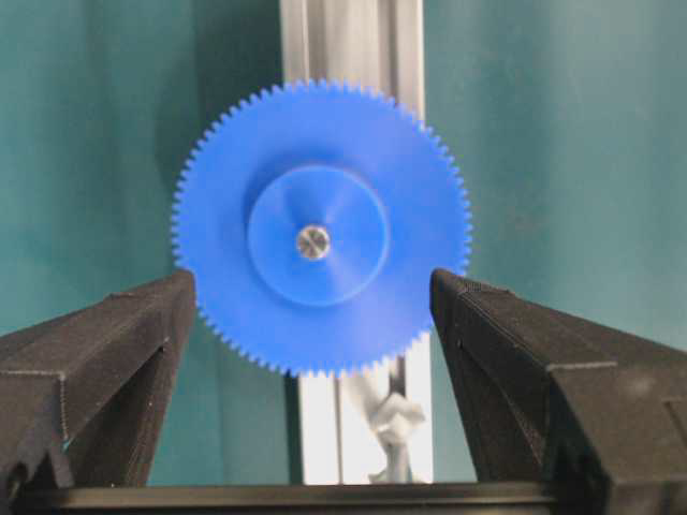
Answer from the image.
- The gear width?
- 12.0 centimetres.
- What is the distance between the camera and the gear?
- 27.9 centimetres.
